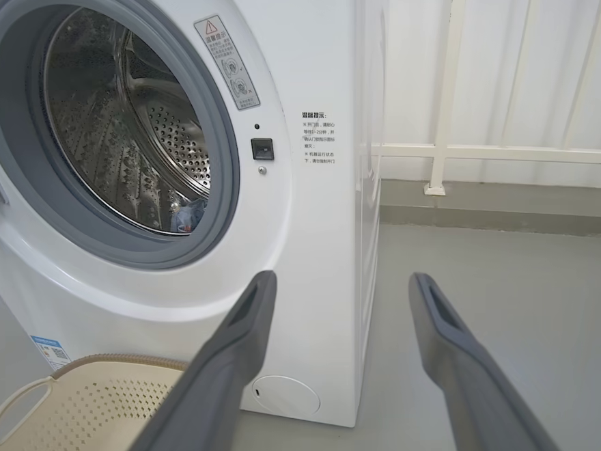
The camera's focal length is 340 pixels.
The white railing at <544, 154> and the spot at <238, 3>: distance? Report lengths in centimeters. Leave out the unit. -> 99.3
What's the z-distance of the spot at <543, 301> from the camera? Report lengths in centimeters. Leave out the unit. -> 68.4
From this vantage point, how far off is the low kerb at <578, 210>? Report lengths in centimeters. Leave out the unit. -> 88.7
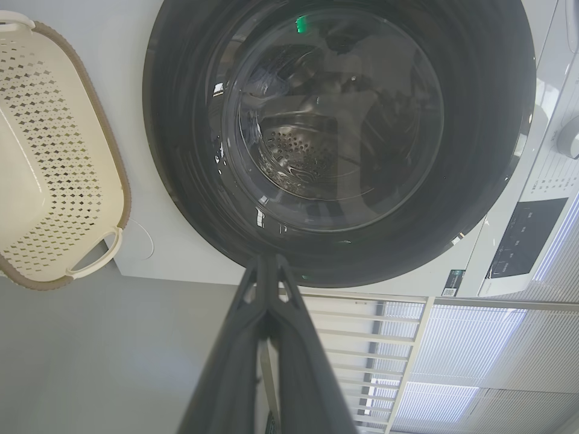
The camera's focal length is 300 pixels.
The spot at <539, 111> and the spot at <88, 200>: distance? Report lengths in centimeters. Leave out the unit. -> 62.4
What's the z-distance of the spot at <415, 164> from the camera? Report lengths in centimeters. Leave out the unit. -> 39.5
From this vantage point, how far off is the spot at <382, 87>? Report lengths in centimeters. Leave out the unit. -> 36.3
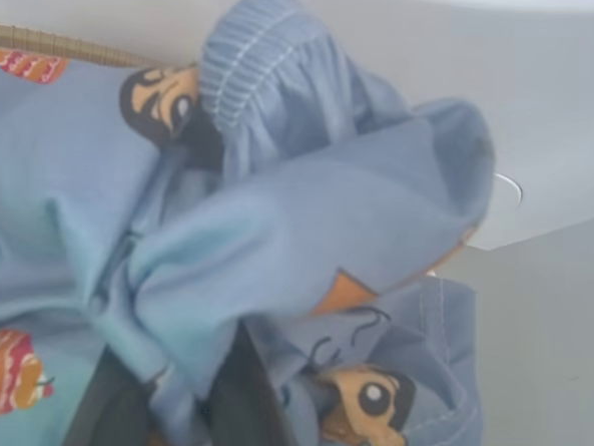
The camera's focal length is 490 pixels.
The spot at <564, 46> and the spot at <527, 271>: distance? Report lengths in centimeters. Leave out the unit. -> 29.0
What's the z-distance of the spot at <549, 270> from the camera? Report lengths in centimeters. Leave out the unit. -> 48.4
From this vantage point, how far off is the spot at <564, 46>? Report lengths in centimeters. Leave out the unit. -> 22.0
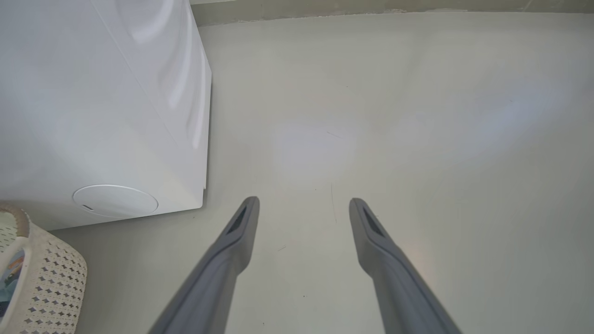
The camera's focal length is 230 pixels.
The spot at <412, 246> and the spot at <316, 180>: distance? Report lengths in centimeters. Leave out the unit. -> 15.9
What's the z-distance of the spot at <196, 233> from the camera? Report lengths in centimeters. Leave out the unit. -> 32.3
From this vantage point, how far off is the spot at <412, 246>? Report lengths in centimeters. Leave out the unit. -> 29.9
